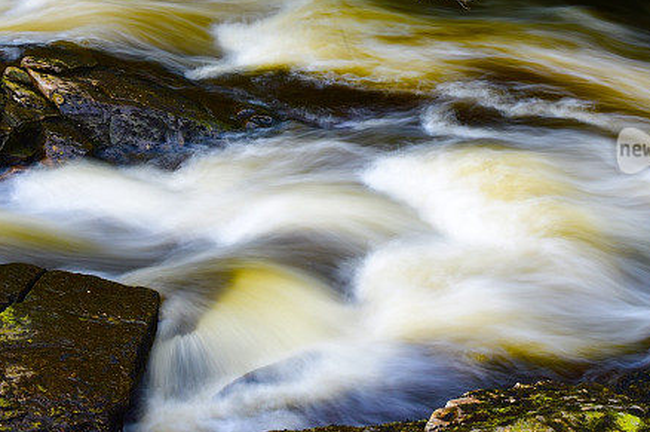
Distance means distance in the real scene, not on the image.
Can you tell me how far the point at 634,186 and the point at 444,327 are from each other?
2428 millimetres

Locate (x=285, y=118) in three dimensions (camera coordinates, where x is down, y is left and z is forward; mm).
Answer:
(-847, 338, 6828)

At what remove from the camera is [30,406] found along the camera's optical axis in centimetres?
335

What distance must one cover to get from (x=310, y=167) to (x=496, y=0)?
15.8 ft

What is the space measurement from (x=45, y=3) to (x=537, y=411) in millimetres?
7406

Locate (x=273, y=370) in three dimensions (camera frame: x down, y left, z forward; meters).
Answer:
(0.78, 0.26, 4.17)

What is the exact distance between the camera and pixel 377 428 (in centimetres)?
330

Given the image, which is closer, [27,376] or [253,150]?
[27,376]

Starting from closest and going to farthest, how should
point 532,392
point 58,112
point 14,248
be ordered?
1. point 532,392
2. point 14,248
3. point 58,112

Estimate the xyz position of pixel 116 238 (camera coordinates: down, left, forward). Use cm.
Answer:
(14, 139, 539)

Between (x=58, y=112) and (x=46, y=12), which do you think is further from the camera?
(x=46, y=12)

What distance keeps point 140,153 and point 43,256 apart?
4.31 feet

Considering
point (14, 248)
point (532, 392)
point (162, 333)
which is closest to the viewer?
point (532, 392)

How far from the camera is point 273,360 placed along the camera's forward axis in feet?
13.9

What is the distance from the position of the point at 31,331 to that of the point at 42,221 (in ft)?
6.13

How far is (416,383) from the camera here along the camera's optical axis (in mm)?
4019

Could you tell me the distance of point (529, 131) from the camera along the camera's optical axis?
664cm

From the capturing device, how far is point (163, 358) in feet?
13.5

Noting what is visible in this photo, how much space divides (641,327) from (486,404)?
1.68 m

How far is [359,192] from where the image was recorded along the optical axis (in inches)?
233

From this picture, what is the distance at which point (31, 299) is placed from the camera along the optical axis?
3922mm

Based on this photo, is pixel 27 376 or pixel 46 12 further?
pixel 46 12

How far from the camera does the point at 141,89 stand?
6405mm
